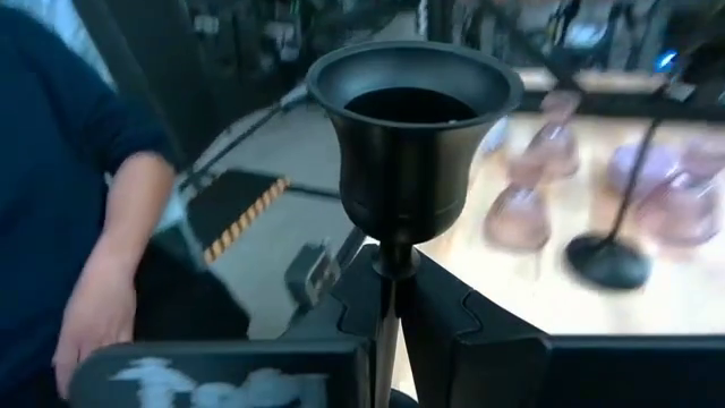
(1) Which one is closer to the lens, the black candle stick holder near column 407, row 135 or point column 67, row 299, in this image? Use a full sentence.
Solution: Between the black candle stick holder near column 407, row 135 and point column 67, row 299, the one closer to the camera is the black candle stick holder near column 407, row 135.
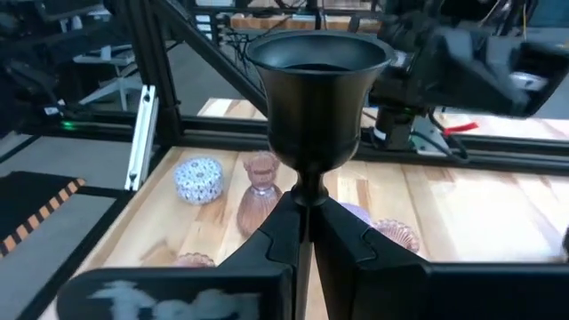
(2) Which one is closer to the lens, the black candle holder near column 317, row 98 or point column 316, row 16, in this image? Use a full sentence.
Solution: Between the black candle holder near column 317, row 98 and point column 316, row 16, the one closer to the camera is the black candle holder near column 317, row 98.
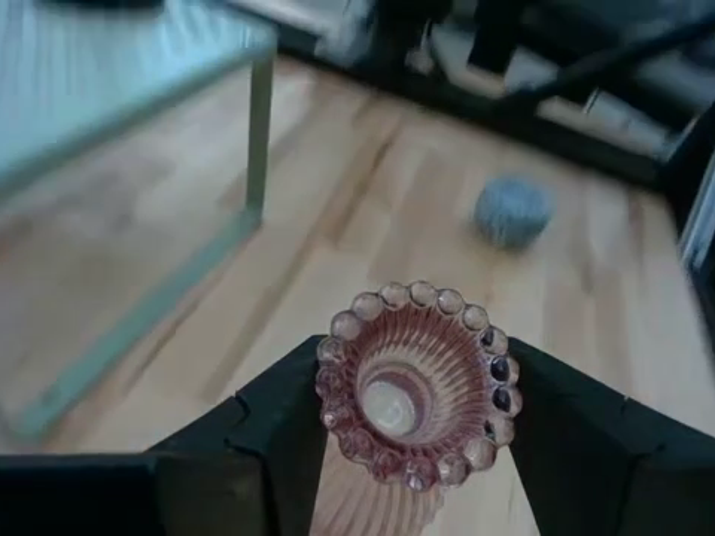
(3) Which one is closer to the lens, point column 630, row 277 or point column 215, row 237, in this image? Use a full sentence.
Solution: Between point column 630, row 277 and point column 215, row 237, the one closer to the camera is point column 215, row 237.
